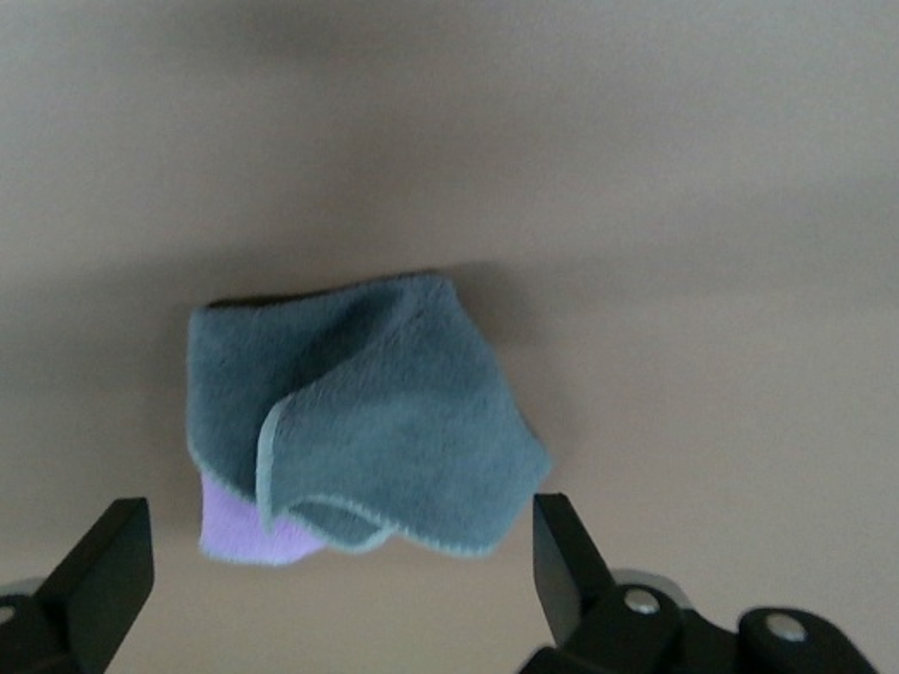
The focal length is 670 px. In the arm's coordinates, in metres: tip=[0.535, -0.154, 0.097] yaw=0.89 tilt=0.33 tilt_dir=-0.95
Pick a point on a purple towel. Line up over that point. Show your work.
Purple towel: pixel (234, 535)
Where the gripper would land: (381, 309)
Offset right in the image ~ -0.066 m
Offset up in the image ~ -0.111 m
Image right, in the arm's axes = (cos(yaw), sin(yaw)) = (cos(0.89), sin(0.89)) = (0.629, 0.777)
Image up, in the arm's axes = (-sin(yaw), cos(yaw)) = (-0.777, 0.629)
Move = offset right * image right + offset up * image up = -0.066 * (0.629, 0.777) + (-0.111) * (-0.777, 0.629) = (0.045, -0.121) m
Goal = tip + move = (0.535, -0.154) + (0.045, -0.121) = (0.580, -0.275) m
Length of the move = sqrt(0.045**2 + (-0.121)**2) = 0.129 m
Lined up to begin with (within 0.02 m)? 0.129 >= 0.02, so no
